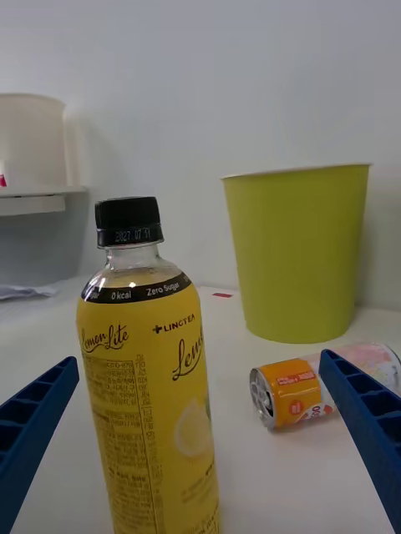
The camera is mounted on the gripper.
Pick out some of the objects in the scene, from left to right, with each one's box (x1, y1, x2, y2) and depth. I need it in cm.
1. white crumpled paper: [0, 285, 58, 300]; 81.5 cm
2. white shelf: [0, 184, 87, 217]; 94.2 cm
3. yellow lemon drink bottle: [77, 197, 219, 534]; 14.2 cm
4. lime green bin: [223, 164, 369, 343]; 40.3 cm
5. orange beverage can: [250, 343, 401, 428]; 26.9 cm

